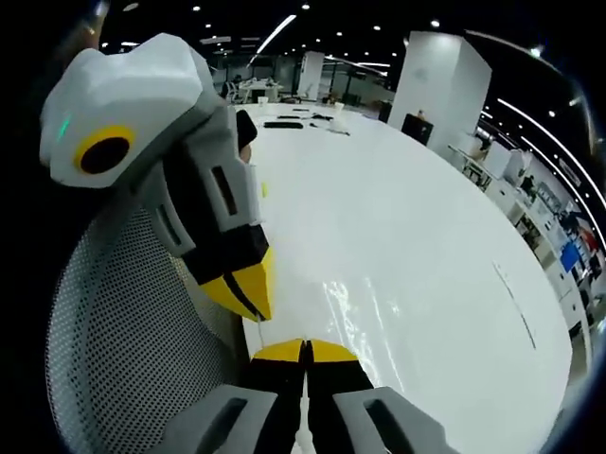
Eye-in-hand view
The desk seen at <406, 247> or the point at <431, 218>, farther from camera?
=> The point at <431, 218>.
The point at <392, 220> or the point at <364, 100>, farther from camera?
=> The point at <364, 100>.
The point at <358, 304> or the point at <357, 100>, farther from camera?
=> The point at <357, 100>.
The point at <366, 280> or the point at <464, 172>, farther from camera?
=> The point at <464, 172>.
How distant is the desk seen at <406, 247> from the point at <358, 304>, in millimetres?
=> About 163 mm.
